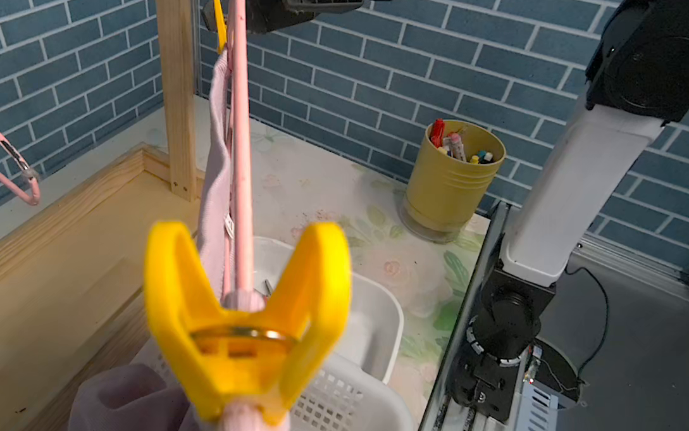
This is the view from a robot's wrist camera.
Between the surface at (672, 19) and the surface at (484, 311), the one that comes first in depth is the surface at (672, 19).
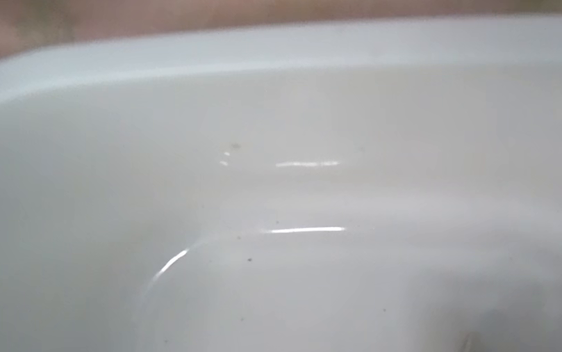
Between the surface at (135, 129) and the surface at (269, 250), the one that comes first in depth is the surface at (135, 129).
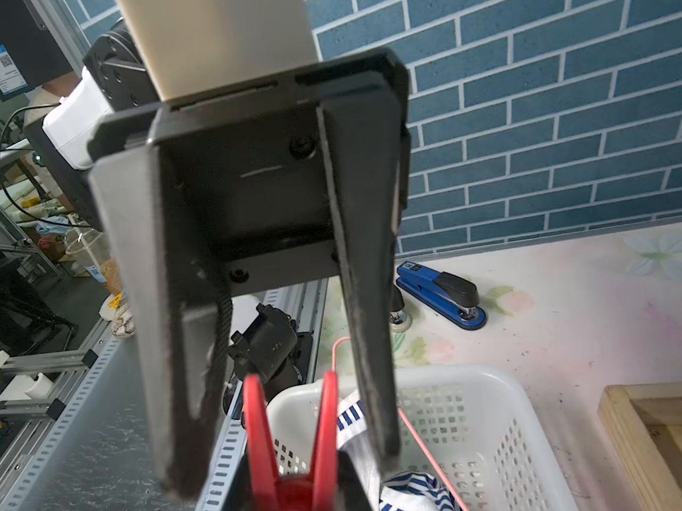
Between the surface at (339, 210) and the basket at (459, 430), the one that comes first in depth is the surface at (339, 210).
